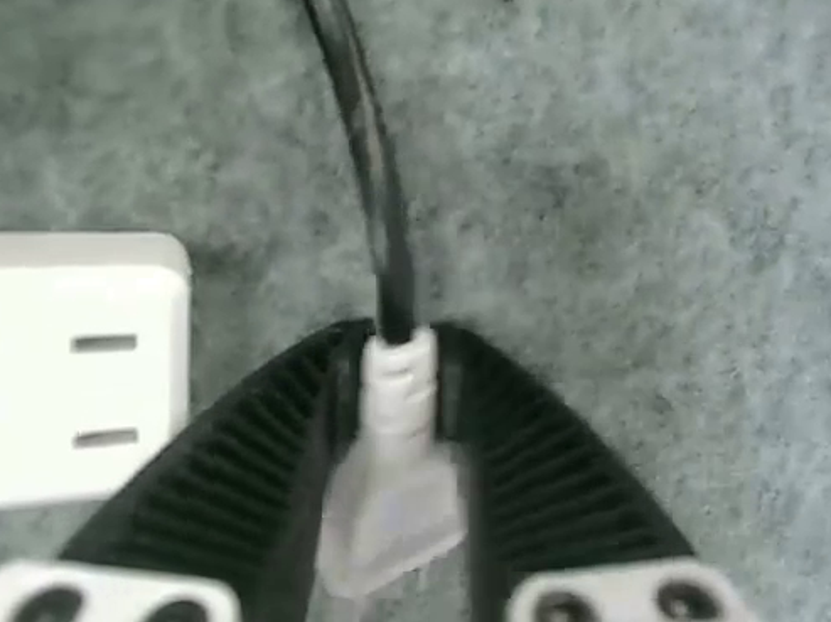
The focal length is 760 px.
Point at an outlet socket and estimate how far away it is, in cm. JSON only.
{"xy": [34, 375], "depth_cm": 8.6}
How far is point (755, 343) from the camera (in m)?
0.145
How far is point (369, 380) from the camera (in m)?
0.112
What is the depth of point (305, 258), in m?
0.113
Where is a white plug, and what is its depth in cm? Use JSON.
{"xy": [393, 464], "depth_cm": 11.7}
